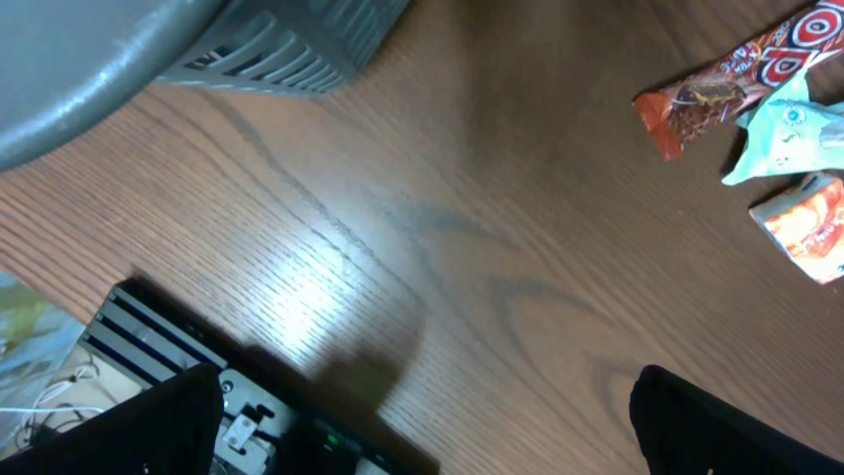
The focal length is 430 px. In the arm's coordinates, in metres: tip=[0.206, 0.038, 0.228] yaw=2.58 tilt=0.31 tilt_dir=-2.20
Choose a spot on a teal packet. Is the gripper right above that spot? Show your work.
Teal packet: at (795, 127)
Where the gripper would land: (416, 237)
Gap right in the image ≈ 0.248 m
Gap up in the image ≈ 0.083 m
Image right, in the arm's axes = (cos(yaw), sin(yaw)) = (cos(2.58), sin(2.58)) = (-0.846, 0.533)
Image up, in the arm's axes = (-sin(yaw), cos(yaw)) = (-0.533, -0.846)
Move = gap right × image right + gap up × image up = 0.248 × (-0.846, 0.533) + 0.083 × (-0.533, -0.846) = (-0.254, 0.062) m
Goal = tip + move = (0.206, 0.038) + (-0.254, 0.062) = (-0.048, 0.100) m
Length of the move = √((-0.254)² + 0.062²) = 0.261 m
Lined up (within 0.02 m)? 0.261 ≥ 0.02, so no
